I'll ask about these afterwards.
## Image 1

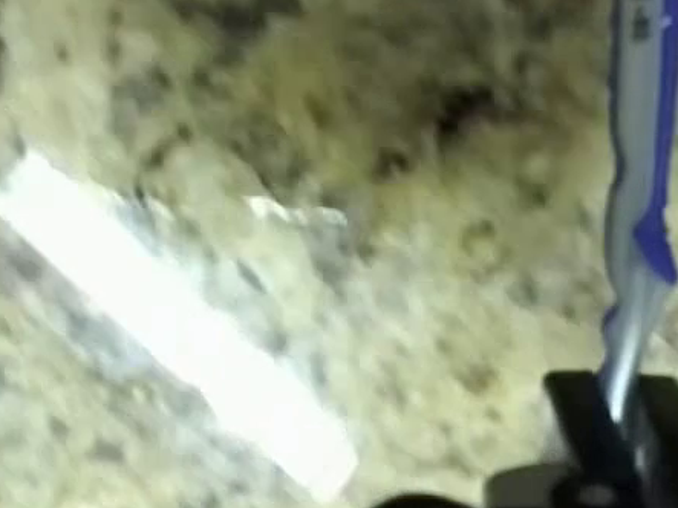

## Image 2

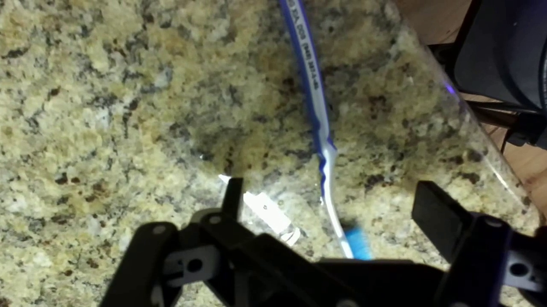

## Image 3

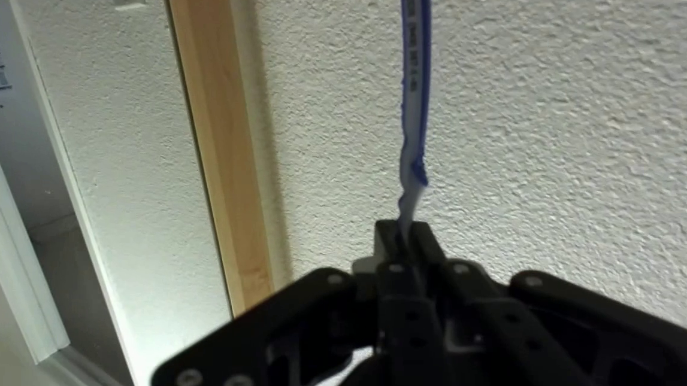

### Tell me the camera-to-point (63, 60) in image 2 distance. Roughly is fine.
15 cm

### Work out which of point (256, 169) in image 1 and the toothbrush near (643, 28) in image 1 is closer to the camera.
The toothbrush near (643, 28) in image 1

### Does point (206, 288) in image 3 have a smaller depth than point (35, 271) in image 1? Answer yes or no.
No

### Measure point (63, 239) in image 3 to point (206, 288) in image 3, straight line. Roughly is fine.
270 cm

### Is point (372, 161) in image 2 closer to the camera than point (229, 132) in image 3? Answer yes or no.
Yes

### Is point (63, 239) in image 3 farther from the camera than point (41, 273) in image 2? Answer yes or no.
Yes

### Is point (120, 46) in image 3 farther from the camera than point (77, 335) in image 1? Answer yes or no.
Yes

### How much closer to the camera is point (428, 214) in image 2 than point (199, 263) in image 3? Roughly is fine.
60 cm

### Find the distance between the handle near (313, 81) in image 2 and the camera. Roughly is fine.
15 cm

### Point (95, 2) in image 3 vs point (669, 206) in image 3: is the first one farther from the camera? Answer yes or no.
Yes

